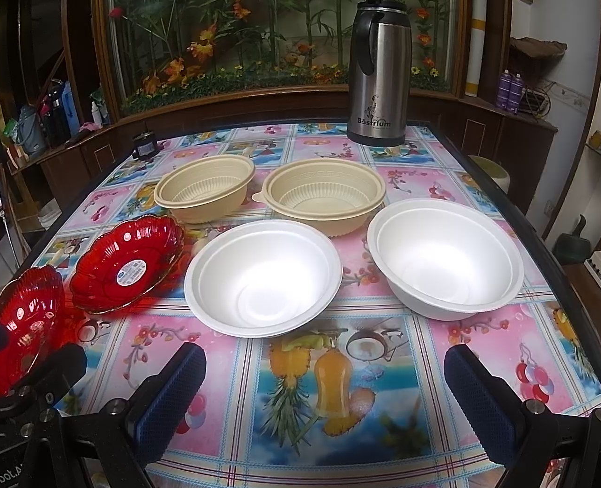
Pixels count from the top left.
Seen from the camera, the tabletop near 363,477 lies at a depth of 0.133 meters.
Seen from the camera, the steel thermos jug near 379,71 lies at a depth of 0.446 meters.
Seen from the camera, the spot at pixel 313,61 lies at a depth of 1.172 meters.
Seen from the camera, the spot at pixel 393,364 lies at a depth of 0.203 meters.
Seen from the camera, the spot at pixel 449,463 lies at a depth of 0.128 meters.
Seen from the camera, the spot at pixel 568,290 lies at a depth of 0.223 meters.
